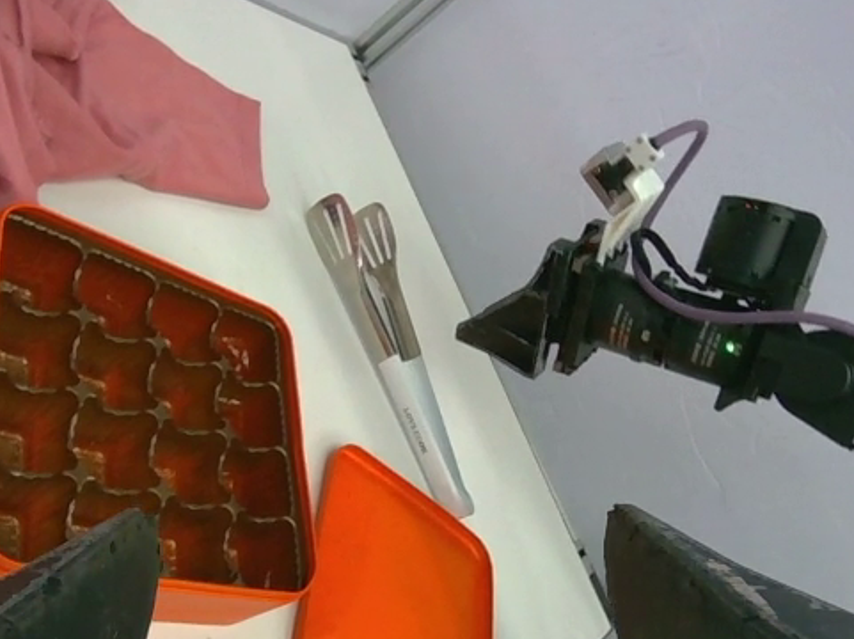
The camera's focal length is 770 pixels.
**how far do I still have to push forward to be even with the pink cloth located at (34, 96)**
Along the tool axis, the pink cloth located at (34, 96) sits beyond the tool tip by 35.4 cm.

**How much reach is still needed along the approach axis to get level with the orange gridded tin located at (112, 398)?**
The forward distance from the fingertips along the approach axis to the orange gridded tin located at (112, 398) is 17.9 cm.

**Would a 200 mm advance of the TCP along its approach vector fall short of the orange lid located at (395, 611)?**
no

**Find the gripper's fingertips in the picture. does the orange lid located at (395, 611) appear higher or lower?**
In the picture, the orange lid located at (395, 611) appears lower than the gripper's fingertips.

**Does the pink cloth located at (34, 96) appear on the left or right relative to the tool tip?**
With the gripper as reference, the pink cloth located at (34, 96) sits to the left.

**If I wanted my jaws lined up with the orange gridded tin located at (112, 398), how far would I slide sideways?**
To be in line with the orange gridded tin located at (112, 398), the fingertips should slide 13.7 cm to the left.

